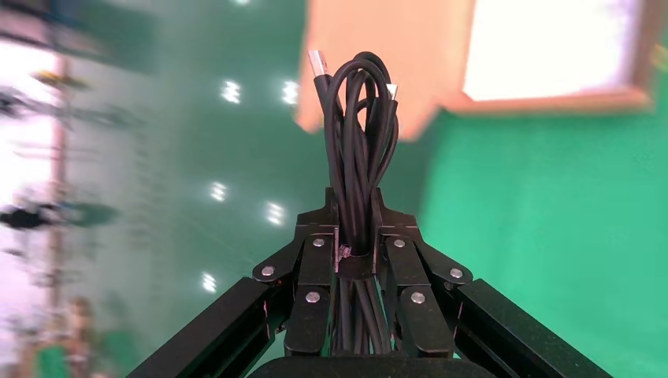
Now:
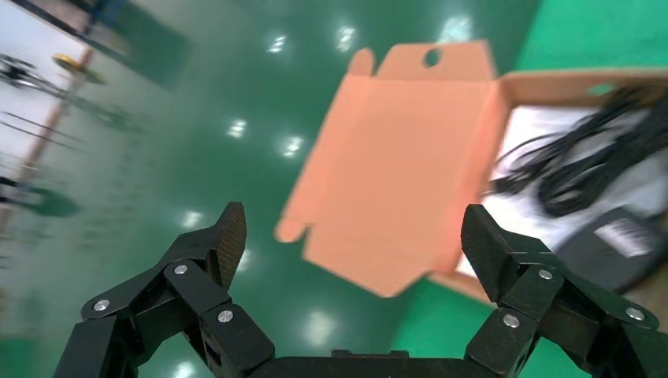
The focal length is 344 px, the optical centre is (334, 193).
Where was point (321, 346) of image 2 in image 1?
hidden
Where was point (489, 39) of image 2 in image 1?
out of view
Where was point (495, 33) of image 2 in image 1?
out of view
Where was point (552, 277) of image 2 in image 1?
on the gripper
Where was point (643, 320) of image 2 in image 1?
on the gripper
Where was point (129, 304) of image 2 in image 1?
on the gripper
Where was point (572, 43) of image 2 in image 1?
out of view
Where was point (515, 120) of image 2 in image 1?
out of view
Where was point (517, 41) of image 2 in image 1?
out of view
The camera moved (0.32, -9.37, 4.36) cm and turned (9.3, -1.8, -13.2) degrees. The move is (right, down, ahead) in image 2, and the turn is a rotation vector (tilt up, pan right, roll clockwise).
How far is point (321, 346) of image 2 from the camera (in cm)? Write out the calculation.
In image 1: hidden, so can't triangulate
Depth by eye: about 48.9 cm
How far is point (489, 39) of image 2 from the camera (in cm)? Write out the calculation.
In image 1: out of view, so can't triangulate
Depth by eye: about 43.2 cm
